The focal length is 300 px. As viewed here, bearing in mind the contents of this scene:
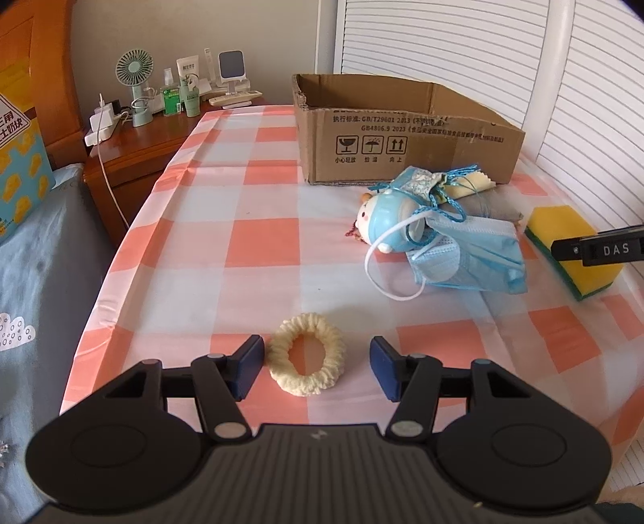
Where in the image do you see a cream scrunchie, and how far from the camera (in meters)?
[307,354], 0.161 meters

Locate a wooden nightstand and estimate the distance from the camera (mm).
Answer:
(141, 133), 557 mm

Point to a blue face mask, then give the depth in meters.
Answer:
[467,254], 0.145 meters

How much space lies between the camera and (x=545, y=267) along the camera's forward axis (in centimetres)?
21.9

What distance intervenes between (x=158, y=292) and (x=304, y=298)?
10.2 cm

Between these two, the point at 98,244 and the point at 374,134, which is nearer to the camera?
the point at 374,134

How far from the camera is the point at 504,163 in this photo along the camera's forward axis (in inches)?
11.05

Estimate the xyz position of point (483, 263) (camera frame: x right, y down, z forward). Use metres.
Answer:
(0.092, -0.004, 0.150)

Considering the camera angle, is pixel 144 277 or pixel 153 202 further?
pixel 153 202

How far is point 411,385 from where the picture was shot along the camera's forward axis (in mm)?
79

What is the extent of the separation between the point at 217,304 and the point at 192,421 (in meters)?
0.078

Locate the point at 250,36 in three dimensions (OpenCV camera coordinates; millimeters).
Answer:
(-219, -756, 735)

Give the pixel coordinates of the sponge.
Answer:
(561, 223)

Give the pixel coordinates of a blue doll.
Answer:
(389, 220)

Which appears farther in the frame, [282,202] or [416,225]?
[282,202]

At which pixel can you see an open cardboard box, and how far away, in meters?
[403, 137], 0.252 meters

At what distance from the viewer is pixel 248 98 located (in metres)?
0.657

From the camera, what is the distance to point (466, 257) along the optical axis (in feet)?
0.473

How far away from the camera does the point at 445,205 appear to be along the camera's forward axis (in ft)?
0.669

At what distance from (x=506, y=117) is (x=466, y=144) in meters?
0.368

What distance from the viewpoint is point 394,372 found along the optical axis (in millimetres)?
97

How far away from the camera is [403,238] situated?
0.189 meters

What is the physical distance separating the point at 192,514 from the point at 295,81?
1.391ft
